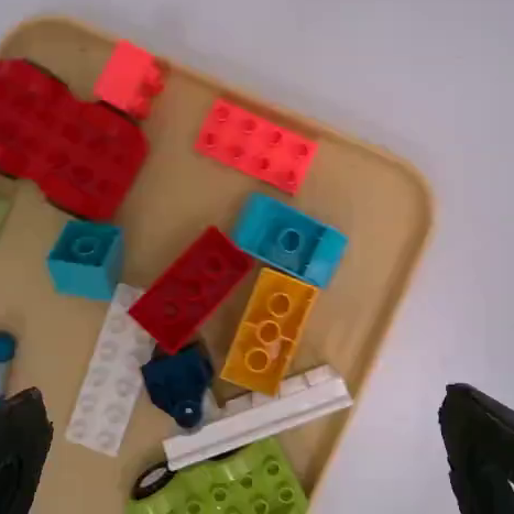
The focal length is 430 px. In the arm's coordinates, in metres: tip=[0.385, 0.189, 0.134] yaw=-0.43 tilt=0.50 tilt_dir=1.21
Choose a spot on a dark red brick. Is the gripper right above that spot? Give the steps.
Dark red brick: pixel (190, 290)
Spot straight below the gripper: (255, 328)
Gap right in the picture: about -0.033 m
Gap up in the picture: about 0.022 m
Picture right, in the arm's axes = (cos(yaw), sin(yaw)) = (cos(-0.43), sin(-0.43)) = (0.909, -0.417)
Picture up, in the arm's axes = (-sin(yaw), cos(yaw)) = (0.417, 0.909)
Move = gap right * picture right + gap up * picture up = -0.033 * (0.909, -0.417) + 0.022 * (0.417, 0.909) = (-0.021, 0.034) m
Target = tip + move = (0.385, 0.189) + (-0.021, 0.034) = (0.364, 0.223) m
Distance to move = sqrt((-0.021)^2 + 0.034^2) = 0.040 m
Lined up (within 0.02 m)? 0.040 >= 0.02, so no
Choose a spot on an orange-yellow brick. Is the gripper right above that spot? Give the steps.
Orange-yellow brick: pixel (271, 329)
Spot straight below the gripper: (255, 328)
Gap right in the picture: about 0.009 m
Gap up in the picture: about 0.000 m
Picture right, in the arm's axes = (cos(yaw), sin(yaw)) = (cos(-0.43), sin(-0.43)) = (0.909, -0.417)
Picture up, in the arm's axes = (-sin(yaw), cos(yaw)) = (0.417, 0.909)
Move = gap right * picture right + gap up * picture up = 0.009 * (0.909, -0.417) + 0.000 * (0.417, 0.909) = (0.008, -0.004) m
Target = tip + move = (0.385, 0.189) + (0.008, -0.004) = (0.393, 0.185) m
Distance to move = sqrt(0.008^2 + (-0.004)^2) = 0.009 m
Lined up (within 0.02 m)? 0.009 < 0.02, so yes
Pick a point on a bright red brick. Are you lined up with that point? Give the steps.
Bright red brick: pixel (258, 144)
Spot straight below the gripper: (255, 328)
Gap right in the picture: about 0.002 m
Gap up in the picture: about 0.103 m
Picture right, in the arm's axes = (cos(yaw), sin(yaw)) = (cos(-0.43), sin(-0.43)) = (0.909, -0.417)
Picture up, in the arm's axes = (-sin(yaw), cos(yaw)) = (0.417, 0.909)
Move = gap right * picture right + gap up * picture up = 0.002 * (0.909, -0.417) + 0.103 * (0.417, 0.909) = (0.045, 0.093) m
Target = tip + move = (0.385, 0.189) + (0.045, 0.093) = (0.430, 0.282) m
Distance to move = sqrt(0.045^2 + 0.093^2) = 0.103 m
Lined up (within 0.02 m)? 0.103 >= 0.02, so no
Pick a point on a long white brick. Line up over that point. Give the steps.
Long white brick: pixel (110, 374)
Spot straight below the gripper: (255, 328)
Gap right in the picture: about -0.083 m
Gap up in the picture: about -0.027 m
Picture right, in the arm's axes = (cos(yaw), sin(yaw)) = (cos(-0.43), sin(-0.43)) = (0.909, -0.417)
Picture up, in the arm's axes = (-sin(yaw), cos(yaw)) = (0.417, 0.909)
Move = gap right * picture right + gap up * picture up = -0.083 * (0.909, -0.417) + (-0.027) * (0.417, 0.909) = (-0.087, 0.010) m
Target = tip + move = (0.385, 0.189) + (-0.087, 0.010) = (0.298, 0.199) m
Distance to move = sqrt((-0.087)^2 + 0.010^2) = 0.088 m
Lined up before the move (within 0.02 m)? 0.088 >= 0.02, so no
